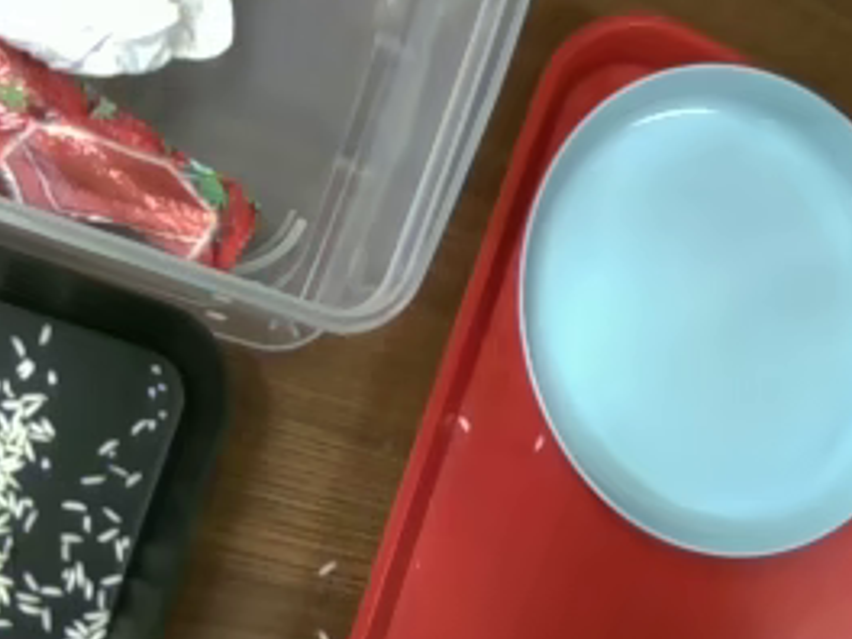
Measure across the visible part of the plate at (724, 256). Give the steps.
True span ≈ 18.4 cm
Opposite edges: (727, 66), (727, 553)
Apparent span = 553 − 66 = 487 px
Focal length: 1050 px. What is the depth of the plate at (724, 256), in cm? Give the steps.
Depth = focal length × true span ÷ apparent span = 1050 × 18.4 ÷ 487 = 39.7 cm
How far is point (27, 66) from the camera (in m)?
0.30
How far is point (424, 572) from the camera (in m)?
0.35
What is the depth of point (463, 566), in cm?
35.9
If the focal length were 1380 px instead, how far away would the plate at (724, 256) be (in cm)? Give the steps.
Depth = focal length × true span ÷ apparent span = 1380 × 18.4 ÷ 487 = 52.1 cm
